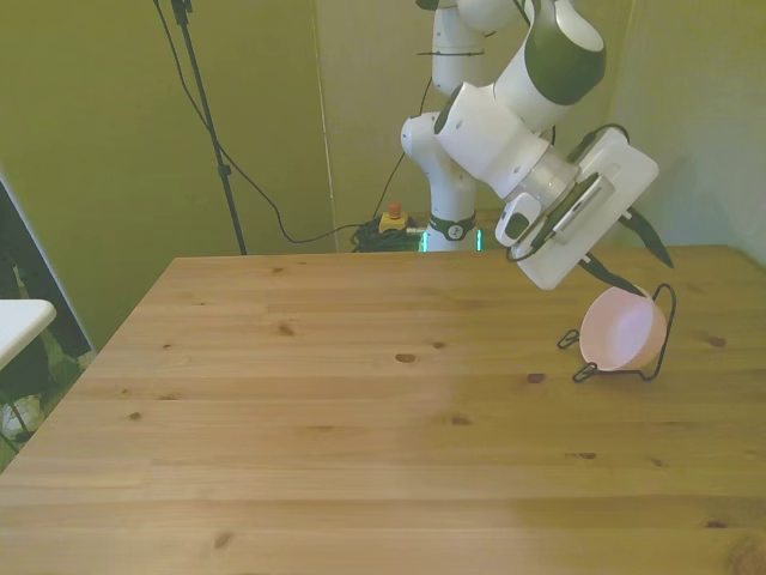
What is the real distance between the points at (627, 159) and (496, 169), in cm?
15.4
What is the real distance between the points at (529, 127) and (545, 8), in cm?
13.0
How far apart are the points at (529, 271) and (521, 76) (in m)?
0.23
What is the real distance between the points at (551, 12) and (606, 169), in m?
0.19
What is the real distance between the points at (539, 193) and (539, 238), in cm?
6.3
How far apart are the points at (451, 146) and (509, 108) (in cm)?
9.2
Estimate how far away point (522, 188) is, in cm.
56.1
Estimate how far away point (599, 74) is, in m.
0.54
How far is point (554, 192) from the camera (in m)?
0.55
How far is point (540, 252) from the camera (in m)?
0.60
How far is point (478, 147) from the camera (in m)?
0.56
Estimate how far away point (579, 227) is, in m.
0.58
